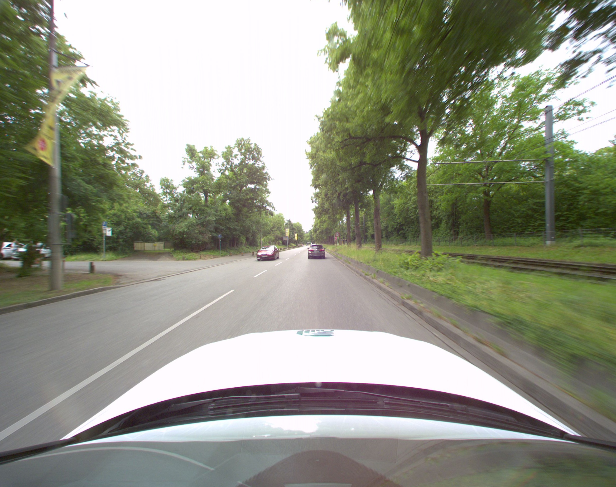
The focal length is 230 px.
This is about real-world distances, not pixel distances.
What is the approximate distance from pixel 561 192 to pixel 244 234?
123 feet

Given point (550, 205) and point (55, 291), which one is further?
point (550, 205)

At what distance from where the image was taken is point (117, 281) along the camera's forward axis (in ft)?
35.9

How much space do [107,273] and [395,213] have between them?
47.7 metres

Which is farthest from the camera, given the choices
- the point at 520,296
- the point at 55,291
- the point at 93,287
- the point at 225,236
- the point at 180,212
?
the point at 225,236

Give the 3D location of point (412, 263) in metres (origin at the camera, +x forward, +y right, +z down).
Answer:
(9.16, 3.97, 0.82)

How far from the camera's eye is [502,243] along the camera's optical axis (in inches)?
873

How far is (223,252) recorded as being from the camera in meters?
31.4

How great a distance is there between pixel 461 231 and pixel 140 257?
37838 mm

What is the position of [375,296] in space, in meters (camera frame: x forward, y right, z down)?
(6.62, 1.81, 1.54)

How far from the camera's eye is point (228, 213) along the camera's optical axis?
32281mm

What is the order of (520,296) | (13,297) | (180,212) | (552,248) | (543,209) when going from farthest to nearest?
(180,212), (543,209), (552,248), (13,297), (520,296)

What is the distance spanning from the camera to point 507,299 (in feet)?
12.3

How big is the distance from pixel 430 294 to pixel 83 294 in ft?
35.6

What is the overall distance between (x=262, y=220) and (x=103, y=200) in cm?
4006

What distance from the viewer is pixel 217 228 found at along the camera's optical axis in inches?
1246

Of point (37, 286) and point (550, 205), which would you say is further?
point (550, 205)

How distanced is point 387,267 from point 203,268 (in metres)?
13.0

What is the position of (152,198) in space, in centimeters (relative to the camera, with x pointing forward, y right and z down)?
(4397, -3052, -821)

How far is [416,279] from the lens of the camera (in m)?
6.90

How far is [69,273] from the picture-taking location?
44.3 feet

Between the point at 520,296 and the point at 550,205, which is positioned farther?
the point at 550,205

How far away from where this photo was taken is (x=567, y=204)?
1803 centimetres
